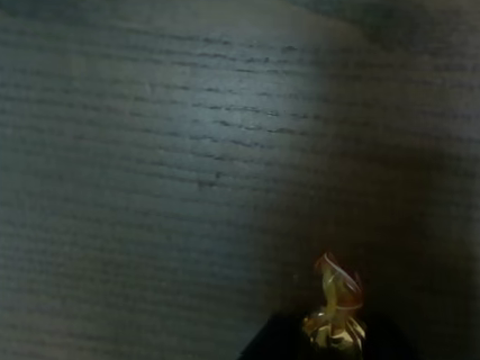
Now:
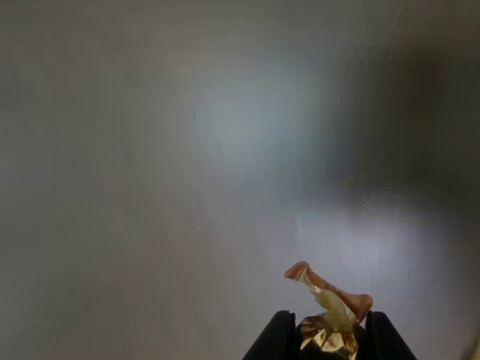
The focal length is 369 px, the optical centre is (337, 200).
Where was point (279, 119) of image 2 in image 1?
out of view
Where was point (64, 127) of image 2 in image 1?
out of view
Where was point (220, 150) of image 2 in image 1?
out of view
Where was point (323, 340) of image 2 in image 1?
on the gripper
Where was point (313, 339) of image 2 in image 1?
on the gripper
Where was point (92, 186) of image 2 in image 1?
out of view
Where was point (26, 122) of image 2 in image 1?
[461, 81]
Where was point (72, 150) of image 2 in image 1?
out of view
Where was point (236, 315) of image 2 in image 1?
out of view
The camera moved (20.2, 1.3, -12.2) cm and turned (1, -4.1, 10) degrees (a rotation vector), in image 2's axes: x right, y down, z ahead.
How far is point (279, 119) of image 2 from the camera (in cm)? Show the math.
In image 1: out of view, so can't triangulate
Depth ≈ 19.1 cm
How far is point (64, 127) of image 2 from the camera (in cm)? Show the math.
In image 1: out of view, so can't triangulate
Depth ≈ 20.2 cm
